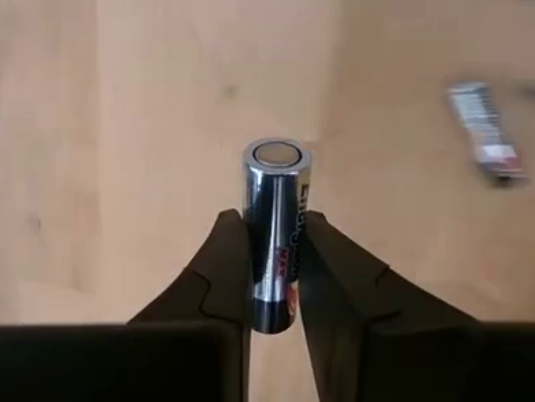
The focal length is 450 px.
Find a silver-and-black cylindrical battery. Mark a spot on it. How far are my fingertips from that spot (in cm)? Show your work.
Where the fingertips would meet: pixel (280, 237), depth ≈ 11.0 cm
Silver-and-black cylindrical battery: pixel (277, 159), depth ≈ 9.5 cm
Ahead = object depth − fingertip depth = 9.5 − 11.0 = -1.5 cm
Right of the fingertips ≈ -0.2 cm
Down from the fingertips ≈ -1.9 cm
Distance = √(ahead² + right² + down²) = √((-1.5)² + (-0.2)² + (-1.9)²) = 2.4 cm
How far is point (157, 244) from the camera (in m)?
0.199
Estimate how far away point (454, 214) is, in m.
0.170
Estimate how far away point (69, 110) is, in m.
0.185
